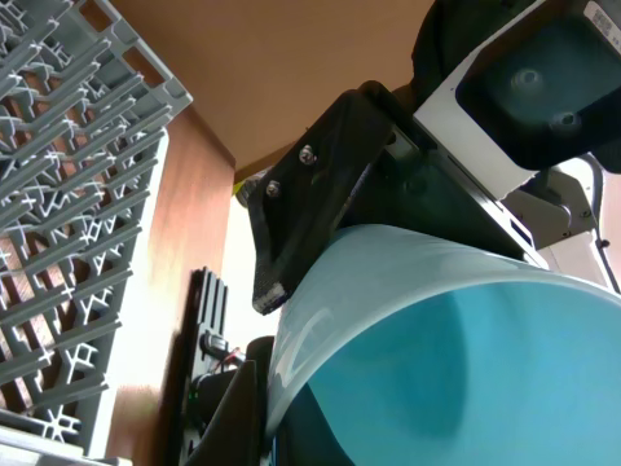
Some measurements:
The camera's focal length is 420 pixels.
Estimate depth: pixel (373,421). In inches, please. Roughly is fine.
Answer: 5
How much distance separates the camera from pixel (67,267) (inches)? Roughly is fine.
Answer: 16
At what distance from the camera does pixel (212,233) appear (inches)? Roughly is fine.
Answer: 28
What's the camera depth reading for pixel (375,70) (inches)? Roughly is fine.
Answer: 31
Work out whether pixel (479,165) or pixel (171,319) is the more distant one.
Answer: pixel (171,319)
